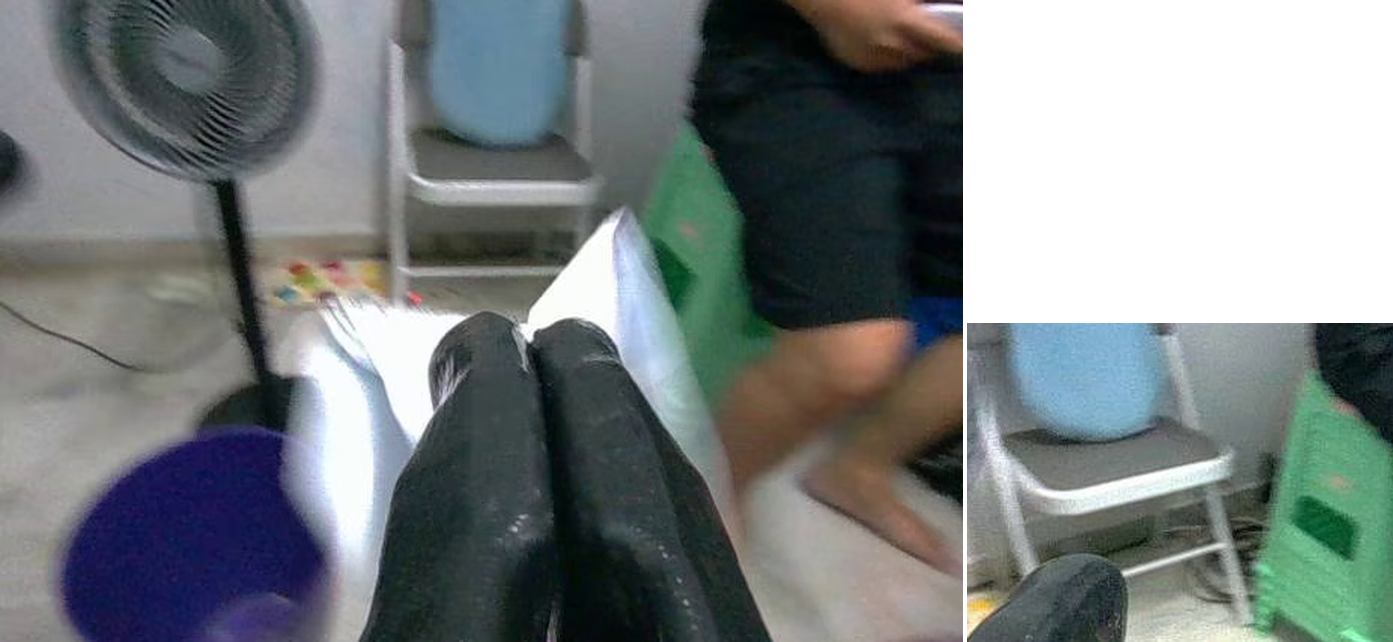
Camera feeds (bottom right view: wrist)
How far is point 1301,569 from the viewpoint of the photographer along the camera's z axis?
111.9 cm

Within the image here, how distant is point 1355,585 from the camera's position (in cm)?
101.1

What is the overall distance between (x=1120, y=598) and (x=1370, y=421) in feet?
2.74

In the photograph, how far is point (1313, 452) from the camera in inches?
41.68

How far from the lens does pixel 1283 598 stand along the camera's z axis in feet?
3.85

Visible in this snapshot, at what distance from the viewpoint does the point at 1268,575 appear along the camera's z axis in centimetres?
119.4

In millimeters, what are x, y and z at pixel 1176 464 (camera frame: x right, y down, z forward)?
(-5, -29, 1115)

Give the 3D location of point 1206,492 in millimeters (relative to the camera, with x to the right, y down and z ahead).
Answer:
(54, 21, 1257)

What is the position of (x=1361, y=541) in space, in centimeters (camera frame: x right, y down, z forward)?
(29.4, 9.5, 98.4)

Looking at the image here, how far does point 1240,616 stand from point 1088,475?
1.466 ft

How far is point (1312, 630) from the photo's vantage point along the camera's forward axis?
112.0 cm

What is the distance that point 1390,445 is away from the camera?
0.86m

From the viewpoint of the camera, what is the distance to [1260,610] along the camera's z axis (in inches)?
48.37

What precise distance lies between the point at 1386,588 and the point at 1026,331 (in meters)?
0.76

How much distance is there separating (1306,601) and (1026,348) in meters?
0.66

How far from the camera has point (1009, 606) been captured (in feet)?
0.26
